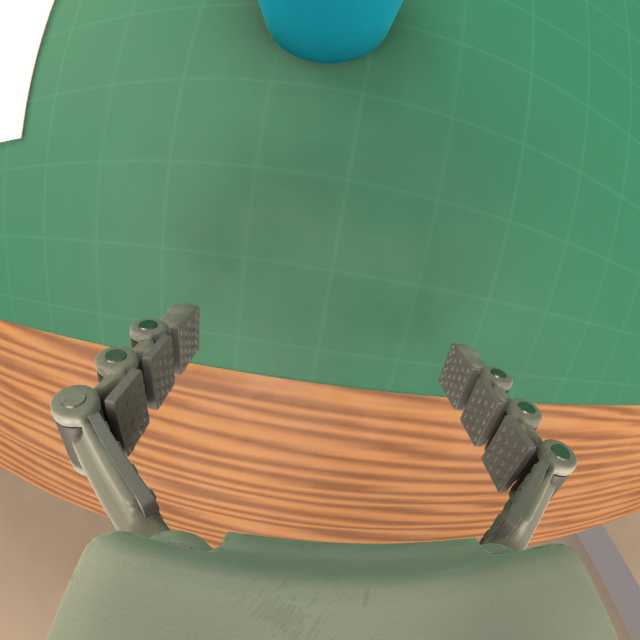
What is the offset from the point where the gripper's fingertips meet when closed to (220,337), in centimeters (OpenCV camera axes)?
(-6.3, -0.2, 4.5)

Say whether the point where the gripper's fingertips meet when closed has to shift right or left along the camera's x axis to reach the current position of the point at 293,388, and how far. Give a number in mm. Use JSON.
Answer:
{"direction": "left", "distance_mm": 20}

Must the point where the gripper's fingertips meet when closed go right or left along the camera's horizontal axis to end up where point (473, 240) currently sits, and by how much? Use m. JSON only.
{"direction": "right", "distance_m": 0.085}

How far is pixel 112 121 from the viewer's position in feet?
0.472

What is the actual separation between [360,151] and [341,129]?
0.60 inches

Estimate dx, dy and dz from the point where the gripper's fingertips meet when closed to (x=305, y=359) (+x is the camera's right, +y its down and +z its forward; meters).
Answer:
(-0.012, 0.012, 0.051)

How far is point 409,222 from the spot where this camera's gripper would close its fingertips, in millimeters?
82

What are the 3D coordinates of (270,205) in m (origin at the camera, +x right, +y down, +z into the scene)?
(-0.026, -0.060, 0.167)

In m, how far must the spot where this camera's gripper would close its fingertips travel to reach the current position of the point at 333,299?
0.044

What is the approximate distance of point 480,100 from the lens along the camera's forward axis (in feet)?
0.468

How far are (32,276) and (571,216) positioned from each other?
37.3cm

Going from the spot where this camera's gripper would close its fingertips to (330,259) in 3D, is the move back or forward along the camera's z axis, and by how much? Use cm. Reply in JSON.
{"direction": "forward", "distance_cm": 2.9}

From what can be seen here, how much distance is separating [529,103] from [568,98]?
0.036 meters

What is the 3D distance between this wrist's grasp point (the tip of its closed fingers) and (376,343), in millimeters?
57

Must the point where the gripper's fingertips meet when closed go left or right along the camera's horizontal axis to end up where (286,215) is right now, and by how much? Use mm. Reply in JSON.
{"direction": "left", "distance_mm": 20}

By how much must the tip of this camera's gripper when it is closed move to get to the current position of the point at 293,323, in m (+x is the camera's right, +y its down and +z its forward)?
(-0.018, -0.010, 0.042)

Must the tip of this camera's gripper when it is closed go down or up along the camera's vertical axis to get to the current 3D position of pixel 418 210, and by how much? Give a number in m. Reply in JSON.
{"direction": "up", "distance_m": 0.071}

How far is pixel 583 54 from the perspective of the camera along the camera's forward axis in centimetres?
12.1

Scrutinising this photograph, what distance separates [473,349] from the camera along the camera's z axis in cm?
14.3

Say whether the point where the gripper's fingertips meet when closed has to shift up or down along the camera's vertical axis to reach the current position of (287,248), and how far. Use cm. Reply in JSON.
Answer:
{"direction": "up", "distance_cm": 5.0}
